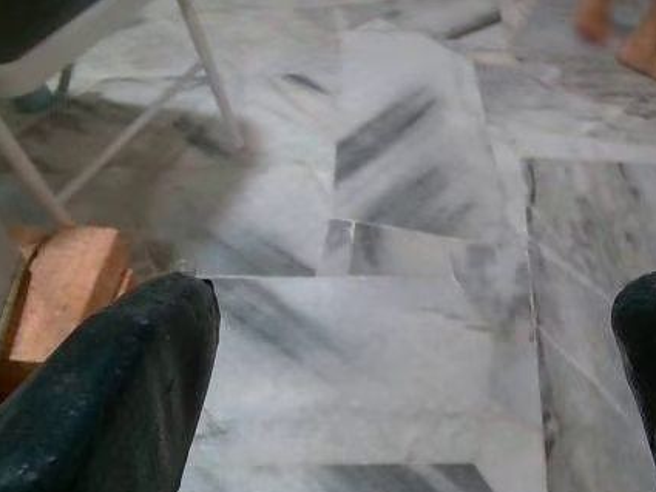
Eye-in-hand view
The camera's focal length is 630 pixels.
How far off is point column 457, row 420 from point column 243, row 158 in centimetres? 65.4cm.
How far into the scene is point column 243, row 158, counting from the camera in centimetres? 123.3cm.
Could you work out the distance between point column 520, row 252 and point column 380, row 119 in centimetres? 43.2cm.
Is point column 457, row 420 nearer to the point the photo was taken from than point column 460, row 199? Yep.
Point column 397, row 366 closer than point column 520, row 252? Yep.
